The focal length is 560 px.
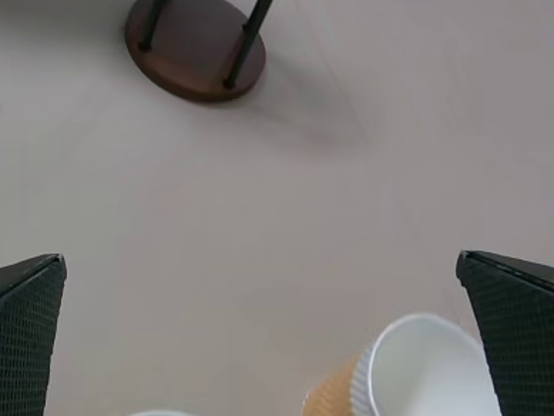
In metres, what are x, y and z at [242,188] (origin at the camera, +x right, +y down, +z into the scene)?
(-0.023, -0.012, 0.368)

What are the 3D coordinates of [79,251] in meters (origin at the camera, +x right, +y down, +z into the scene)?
(-0.108, 0.024, 0.297)

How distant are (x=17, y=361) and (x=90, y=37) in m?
0.34

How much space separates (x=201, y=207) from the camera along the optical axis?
34.7cm

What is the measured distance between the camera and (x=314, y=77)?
449 mm

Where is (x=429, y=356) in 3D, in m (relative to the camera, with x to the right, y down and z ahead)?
(0.073, 0.073, 0.285)

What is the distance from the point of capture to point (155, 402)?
27.8cm

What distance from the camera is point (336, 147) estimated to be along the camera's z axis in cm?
42.3

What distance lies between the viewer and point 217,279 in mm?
327

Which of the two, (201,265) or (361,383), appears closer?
(361,383)

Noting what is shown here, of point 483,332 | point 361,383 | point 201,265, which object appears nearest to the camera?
point 483,332

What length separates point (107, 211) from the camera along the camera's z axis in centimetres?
31.7

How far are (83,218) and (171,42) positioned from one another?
15.4cm

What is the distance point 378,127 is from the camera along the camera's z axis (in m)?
0.45

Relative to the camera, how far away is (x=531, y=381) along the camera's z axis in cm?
8.7

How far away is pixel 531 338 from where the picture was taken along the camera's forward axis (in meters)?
0.09

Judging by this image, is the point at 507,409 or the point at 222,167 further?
the point at 222,167

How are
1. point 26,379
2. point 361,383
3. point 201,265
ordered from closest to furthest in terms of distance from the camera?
point 26,379 < point 361,383 < point 201,265

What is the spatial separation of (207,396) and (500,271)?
0.744 ft

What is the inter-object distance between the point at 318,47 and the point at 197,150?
0.530 feet

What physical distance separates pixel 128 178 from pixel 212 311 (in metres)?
0.09

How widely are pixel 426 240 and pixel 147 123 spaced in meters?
0.21
